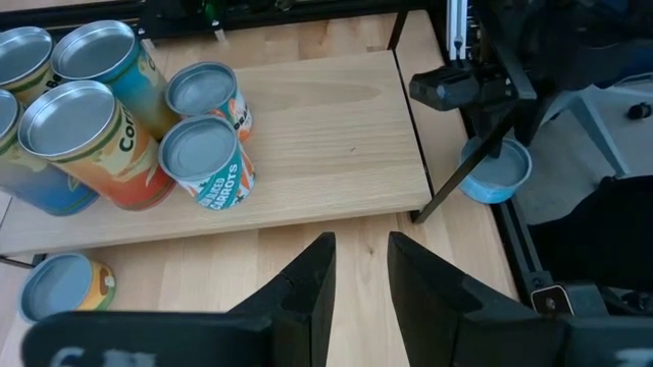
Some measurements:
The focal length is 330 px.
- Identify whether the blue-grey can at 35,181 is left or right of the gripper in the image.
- Left
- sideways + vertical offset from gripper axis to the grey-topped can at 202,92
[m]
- Left: 0.127 meters; up: 0.034 meters
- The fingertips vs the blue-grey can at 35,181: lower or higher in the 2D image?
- Lower
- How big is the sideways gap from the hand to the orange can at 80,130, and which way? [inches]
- Left: 7.4 inches
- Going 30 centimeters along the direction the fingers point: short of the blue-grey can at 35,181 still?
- No
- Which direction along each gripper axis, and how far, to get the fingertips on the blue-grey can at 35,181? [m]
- Left: 0.248 meters; down: 0.030 meters; forward: 0.151 meters
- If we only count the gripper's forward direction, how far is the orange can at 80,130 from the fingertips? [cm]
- 13.4 centimeters
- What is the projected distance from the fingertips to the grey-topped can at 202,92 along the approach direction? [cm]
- 21.6 centimeters
